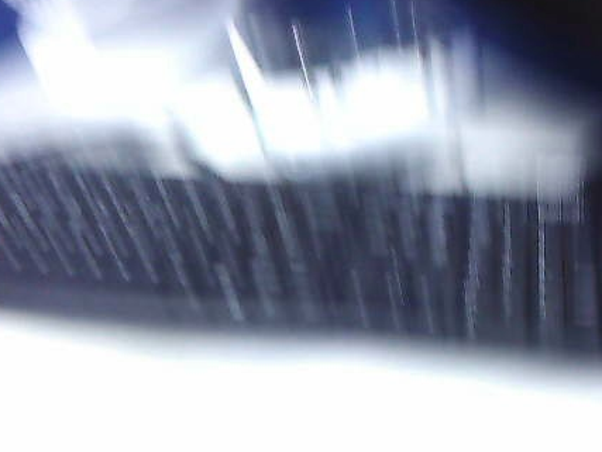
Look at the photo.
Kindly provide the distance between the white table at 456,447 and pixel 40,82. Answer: roughly 21.1 inches
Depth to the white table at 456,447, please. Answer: roughly 12.7 inches
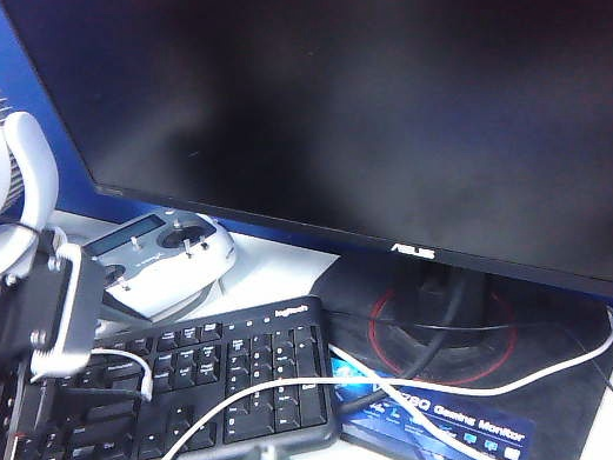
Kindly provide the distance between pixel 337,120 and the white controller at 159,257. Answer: roughly 11.4 inches
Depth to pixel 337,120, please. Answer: roughly 12.4 inches
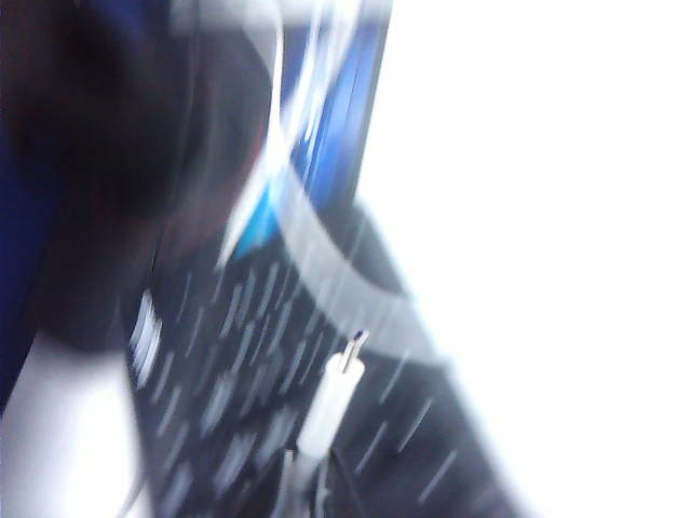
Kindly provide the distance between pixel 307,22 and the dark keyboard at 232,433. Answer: roughly 10.1 inches
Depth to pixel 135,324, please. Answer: roughly 9.6 inches
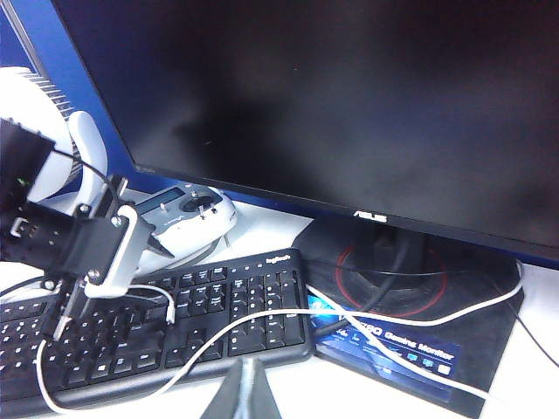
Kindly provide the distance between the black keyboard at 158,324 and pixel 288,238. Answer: roughly 8.2 inches
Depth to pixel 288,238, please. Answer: roughly 22.0 inches
